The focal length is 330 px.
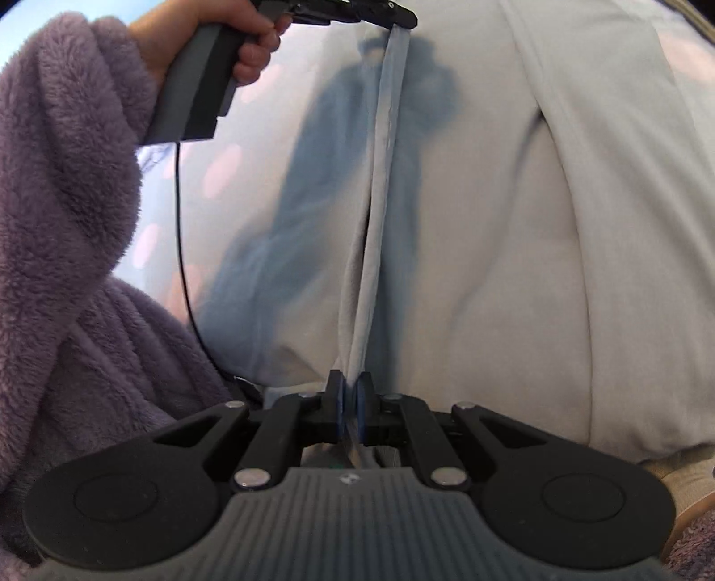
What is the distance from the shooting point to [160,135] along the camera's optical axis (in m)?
0.151

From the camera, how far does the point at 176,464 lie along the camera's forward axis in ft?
0.180

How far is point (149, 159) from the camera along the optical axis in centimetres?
51.5

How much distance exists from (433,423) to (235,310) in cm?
22.5

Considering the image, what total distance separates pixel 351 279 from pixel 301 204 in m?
0.101

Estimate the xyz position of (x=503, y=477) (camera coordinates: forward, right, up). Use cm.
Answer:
(5.3, 2.8, -3.4)

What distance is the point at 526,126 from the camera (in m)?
0.176

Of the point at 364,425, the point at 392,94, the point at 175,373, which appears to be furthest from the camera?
the point at 175,373

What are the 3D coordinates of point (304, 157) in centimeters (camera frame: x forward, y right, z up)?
(27.6, -4.5, 12.6)

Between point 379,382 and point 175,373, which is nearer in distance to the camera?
point 379,382

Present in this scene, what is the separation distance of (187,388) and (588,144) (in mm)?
338

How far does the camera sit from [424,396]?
0.173 m

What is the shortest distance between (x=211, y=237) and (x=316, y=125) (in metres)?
0.153

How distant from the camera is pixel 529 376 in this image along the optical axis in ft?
0.491

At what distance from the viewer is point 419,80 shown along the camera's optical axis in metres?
0.235

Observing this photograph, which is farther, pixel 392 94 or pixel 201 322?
pixel 201 322

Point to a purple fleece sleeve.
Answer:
[67, 201]

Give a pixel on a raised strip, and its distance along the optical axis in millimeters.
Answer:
(380, 201), 194 millimeters

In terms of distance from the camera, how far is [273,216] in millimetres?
272
